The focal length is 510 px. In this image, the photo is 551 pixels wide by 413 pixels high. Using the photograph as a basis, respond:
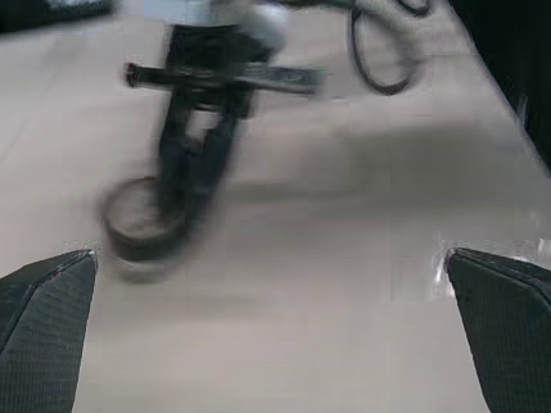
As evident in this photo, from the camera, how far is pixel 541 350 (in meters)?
0.07

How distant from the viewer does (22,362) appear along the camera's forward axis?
0.208ft

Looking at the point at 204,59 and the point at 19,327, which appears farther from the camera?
the point at 204,59

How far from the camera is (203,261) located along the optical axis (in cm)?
27.7

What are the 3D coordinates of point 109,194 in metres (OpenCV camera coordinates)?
(-0.112, -0.008, 0.335)

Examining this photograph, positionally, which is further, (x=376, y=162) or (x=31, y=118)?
(x=31, y=118)

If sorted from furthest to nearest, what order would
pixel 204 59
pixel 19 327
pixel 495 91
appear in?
pixel 495 91, pixel 204 59, pixel 19 327

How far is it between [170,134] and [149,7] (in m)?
0.08

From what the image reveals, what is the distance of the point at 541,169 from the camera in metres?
0.30

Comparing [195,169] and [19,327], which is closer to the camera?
[19,327]

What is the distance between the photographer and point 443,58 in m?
0.40

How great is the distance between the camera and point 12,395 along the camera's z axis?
60mm

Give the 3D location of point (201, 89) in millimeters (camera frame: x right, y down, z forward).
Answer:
(-40, -62, 269)

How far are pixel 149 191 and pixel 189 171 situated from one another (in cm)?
3.3

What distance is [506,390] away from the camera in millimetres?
84

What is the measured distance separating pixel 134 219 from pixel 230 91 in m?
0.09

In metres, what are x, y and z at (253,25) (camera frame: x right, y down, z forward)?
(-0.011, -0.087, 0.248)

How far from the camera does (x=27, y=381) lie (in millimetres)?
65

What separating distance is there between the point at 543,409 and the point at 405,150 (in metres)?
0.26

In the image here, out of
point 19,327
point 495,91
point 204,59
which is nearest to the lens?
point 19,327

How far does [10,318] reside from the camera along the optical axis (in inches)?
2.52

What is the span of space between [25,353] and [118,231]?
21.8 centimetres

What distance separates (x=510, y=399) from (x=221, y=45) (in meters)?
0.21
